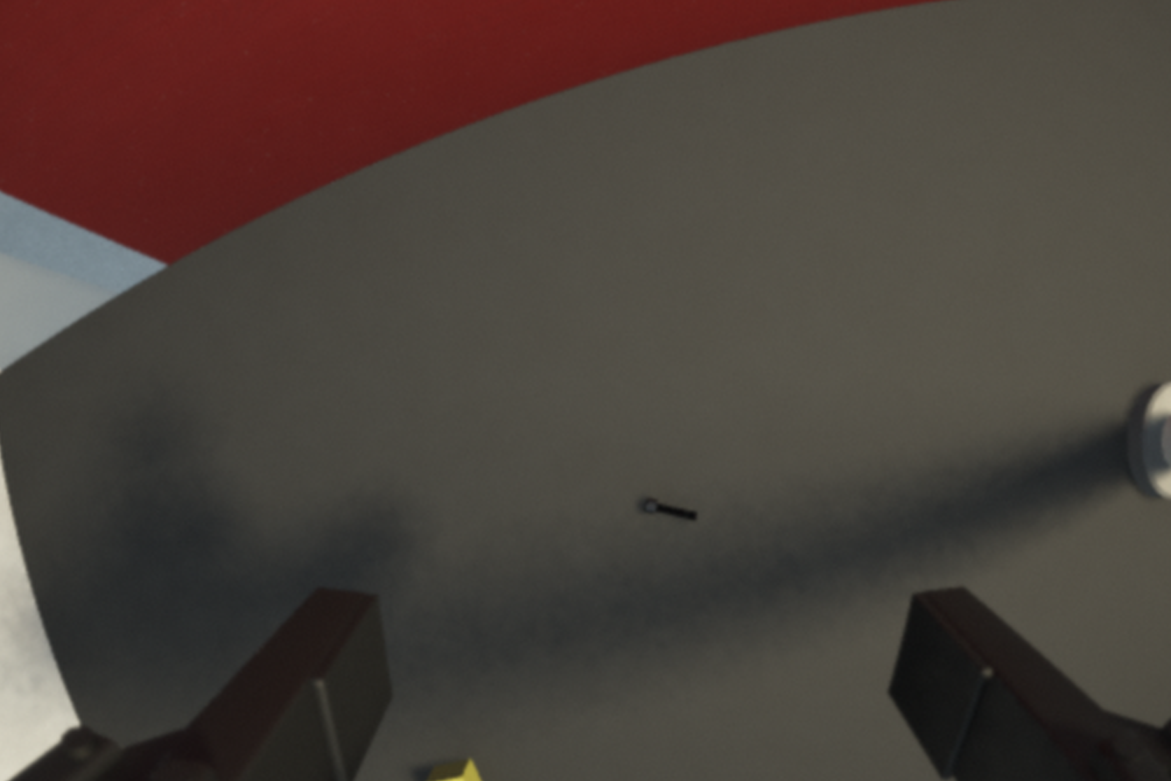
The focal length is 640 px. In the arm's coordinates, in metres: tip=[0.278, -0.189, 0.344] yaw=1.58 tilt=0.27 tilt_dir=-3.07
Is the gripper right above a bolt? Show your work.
Bolt: at (668, 509)
Going straight down, the gripper lands at: (619, 504)
Error right in the picture ≈ 0.028 m
Error up in the picture ≈ -0.001 m
Picture right, in the arm's axes = (cos(yaw), sin(yaw)) = (cos(1.58), sin(1.58)) = (-0.009, 1.000)
Picture up, in the arm's axes = (-sin(yaw), cos(yaw)) = (-1.000, -0.009)
Move = error right × picture right + error up × picture up = 0.028 × (-0.009, 1.000) + (-0.001) × (-1.000, -0.009) = (0.001, 0.028) m
Goal = tip + move = (0.278, -0.189) + (0.001, 0.028) = (0.279, -0.161) m
Distance to move = √(0.001² + 0.028²) = 0.028 m
Lined up (within 0.02 m)? 0.028 ≥ 0.02, so no
